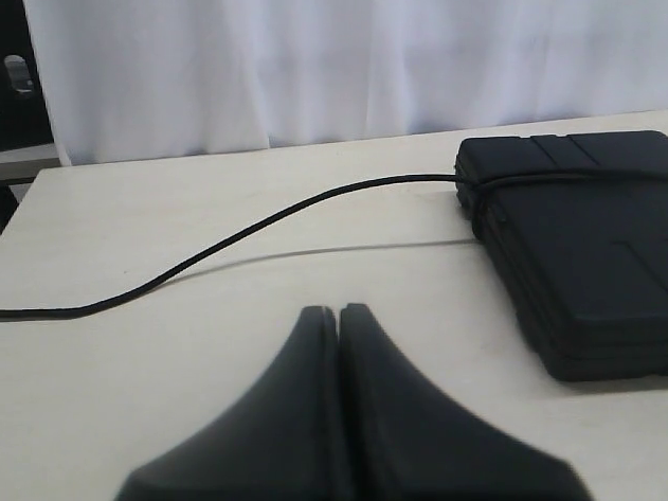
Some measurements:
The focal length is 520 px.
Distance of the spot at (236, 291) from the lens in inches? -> roughly 17.4 inches
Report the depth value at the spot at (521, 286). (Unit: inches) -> roughly 15.5 inches
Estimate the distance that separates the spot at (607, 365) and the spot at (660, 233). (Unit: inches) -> roughly 5.0 inches
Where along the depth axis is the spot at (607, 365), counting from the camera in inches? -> roughly 13.6 inches
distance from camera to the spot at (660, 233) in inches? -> roughly 15.8 inches
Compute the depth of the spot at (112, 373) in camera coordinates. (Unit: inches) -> roughly 14.6 inches
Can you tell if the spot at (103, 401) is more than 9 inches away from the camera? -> yes
